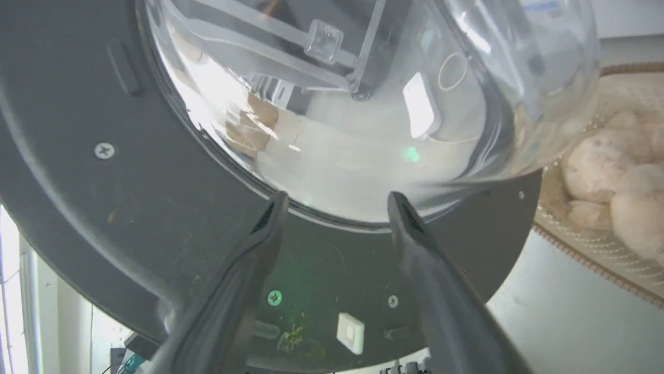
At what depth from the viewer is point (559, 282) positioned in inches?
16.88

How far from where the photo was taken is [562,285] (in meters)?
0.42

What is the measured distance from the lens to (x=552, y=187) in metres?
0.39

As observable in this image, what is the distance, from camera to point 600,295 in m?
0.37

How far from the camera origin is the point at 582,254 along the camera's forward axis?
0.942ft

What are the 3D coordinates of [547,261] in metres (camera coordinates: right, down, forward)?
(0.398, 0.142, 0.452)

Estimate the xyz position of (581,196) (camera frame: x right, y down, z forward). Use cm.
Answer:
(35.5, 1.8, 34.6)

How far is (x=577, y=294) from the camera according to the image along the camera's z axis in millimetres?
404

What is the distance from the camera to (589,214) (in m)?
0.34

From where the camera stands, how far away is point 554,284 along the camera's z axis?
436 millimetres

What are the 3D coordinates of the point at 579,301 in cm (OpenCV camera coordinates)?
(41.1, 19.5, 39.8)

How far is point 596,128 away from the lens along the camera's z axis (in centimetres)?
33.9
